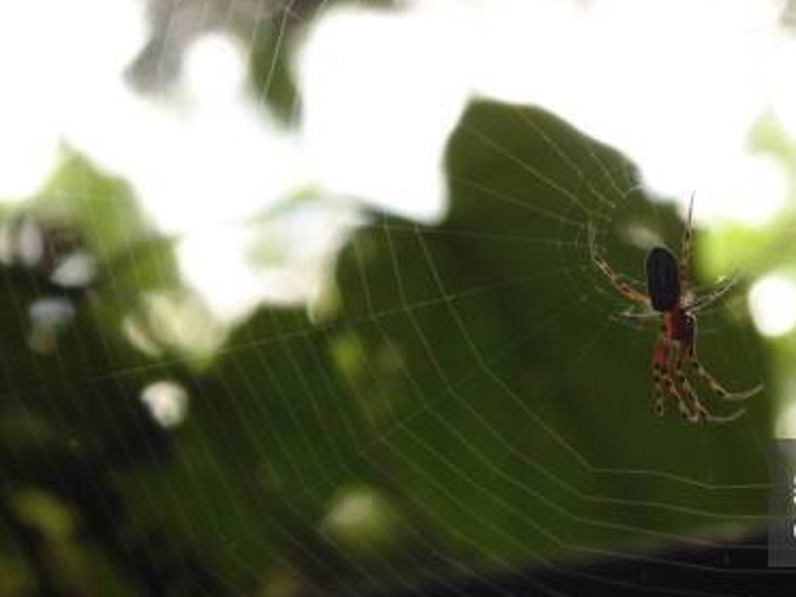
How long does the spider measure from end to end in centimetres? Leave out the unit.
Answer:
2.5
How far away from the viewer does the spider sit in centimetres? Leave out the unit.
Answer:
20.8
